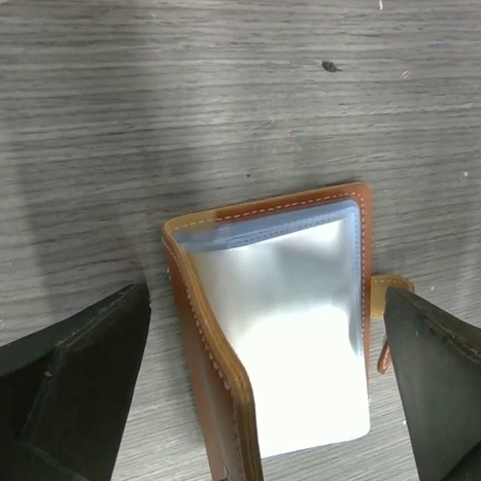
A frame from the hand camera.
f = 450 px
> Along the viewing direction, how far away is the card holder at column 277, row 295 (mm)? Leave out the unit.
147
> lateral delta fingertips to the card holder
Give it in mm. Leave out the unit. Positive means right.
5
